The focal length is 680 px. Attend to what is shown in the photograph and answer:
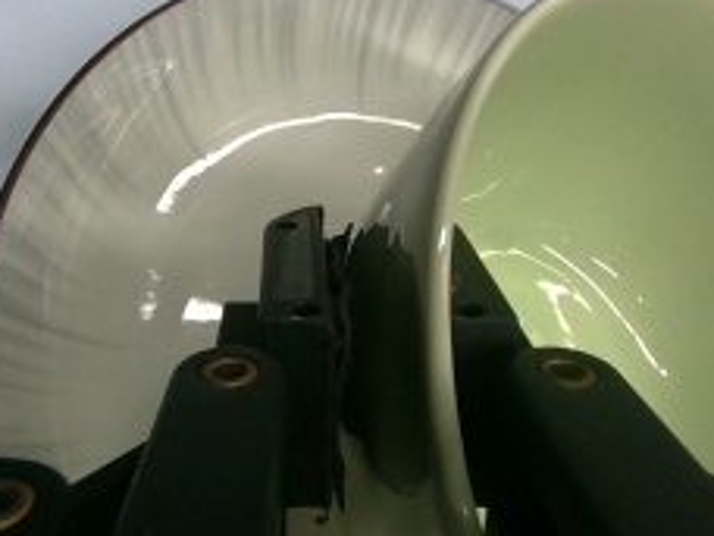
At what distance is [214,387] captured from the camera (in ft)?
0.228

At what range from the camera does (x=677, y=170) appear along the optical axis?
172 millimetres

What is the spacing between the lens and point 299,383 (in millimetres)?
80

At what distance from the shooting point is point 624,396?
71mm

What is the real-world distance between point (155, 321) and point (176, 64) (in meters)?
0.051

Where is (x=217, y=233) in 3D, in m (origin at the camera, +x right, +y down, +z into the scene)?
(-0.030, -0.007, 0.141)

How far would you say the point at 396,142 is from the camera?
171 millimetres

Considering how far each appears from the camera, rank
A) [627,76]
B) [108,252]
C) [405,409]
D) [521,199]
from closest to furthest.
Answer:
[405,409]
[108,252]
[627,76]
[521,199]

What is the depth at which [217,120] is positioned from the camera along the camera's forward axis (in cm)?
14.3

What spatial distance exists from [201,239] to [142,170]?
1.9 centimetres

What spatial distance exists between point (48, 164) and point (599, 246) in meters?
0.137

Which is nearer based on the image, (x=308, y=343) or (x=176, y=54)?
(x=308, y=343)

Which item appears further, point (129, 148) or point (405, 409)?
point (129, 148)

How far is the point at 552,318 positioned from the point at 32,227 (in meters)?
0.131

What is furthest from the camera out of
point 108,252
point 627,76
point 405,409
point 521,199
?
point 521,199

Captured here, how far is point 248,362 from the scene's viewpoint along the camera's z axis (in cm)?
7.4

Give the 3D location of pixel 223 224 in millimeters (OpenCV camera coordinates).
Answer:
(-28, -9, 142)

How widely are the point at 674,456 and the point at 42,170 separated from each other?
9.9 cm

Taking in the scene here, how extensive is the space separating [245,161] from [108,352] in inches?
2.06

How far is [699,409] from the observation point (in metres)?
0.184

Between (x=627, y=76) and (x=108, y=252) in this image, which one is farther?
(x=627, y=76)

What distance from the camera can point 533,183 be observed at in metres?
0.173

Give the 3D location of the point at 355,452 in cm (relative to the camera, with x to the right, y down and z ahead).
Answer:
(0.0, 2.4, 8.9)
